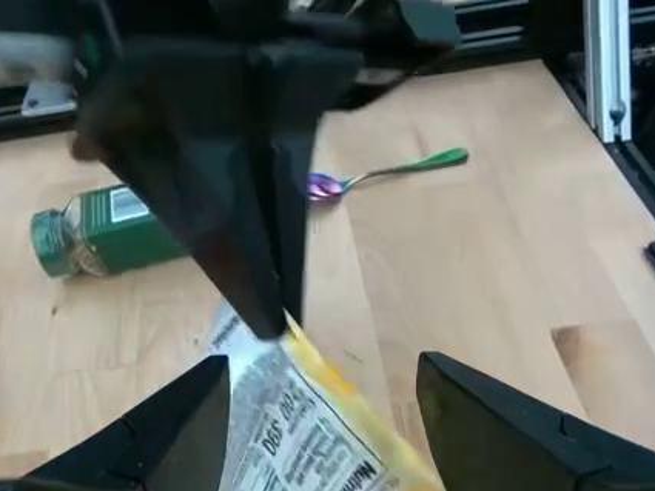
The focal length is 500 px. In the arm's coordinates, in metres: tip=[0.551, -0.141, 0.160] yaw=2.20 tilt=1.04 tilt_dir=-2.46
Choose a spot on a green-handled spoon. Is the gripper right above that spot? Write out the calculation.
Green-handled spoon: at (443, 159)
Where the gripper would land: (321, 396)
Gap right in the picture ≈ 0.098 m
Gap up in the picture ≈ 0.239 m
Picture right, in the arm's axes = (cos(yaw), sin(yaw)) = (cos(2.20), sin(2.20)) = (-0.589, 0.808)
Picture up, in the arm's axes = (-sin(yaw), cos(yaw)) = (-0.808, -0.589)
Move = gap right × picture right + gap up × picture up = 0.098 × (-0.589, 0.808) + 0.239 × (-0.808, -0.589) = (-0.251, -0.062) m
Goal = tip + move = (0.551, -0.141) + (-0.251, -0.062) = (0.300, -0.203) m
Length of the move = √((-0.251)² + (-0.062)²) = 0.259 m
Lined up (within 0.02 m)? 0.259 ≥ 0.02, so no
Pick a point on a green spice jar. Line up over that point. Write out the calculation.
Green spice jar: at (104, 227)
Where the gripper would land: (321, 396)
Gap right in the picture ≈ -0.124 m
Gap up in the picture ≈ 0.161 m
Picture right, in the arm's axes = (cos(yaw), sin(yaw)) = (cos(2.20), sin(2.20)) = (-0.589, 0.808)
Picture up, in the arm's axes = (-sin(yaw), cos(yaw)) = (-0.808, -0.589)
Move = gap right × picture right + gap up × picture up = -0.124 × (-0.589, 0.808) + 0.161 × (-0.808, -0.589) = (-0.057, -0.195) m
Goal = tip + move = (0.551, -0.141) + (-0.057, -0.195) = (0.494, -0.336) m
Length of the move = √((-0.057)² + (-0.195)²) = 0.203 m
Lined up to begin with (within 0.02 m)? 0.203 ≥ 0.02, so no
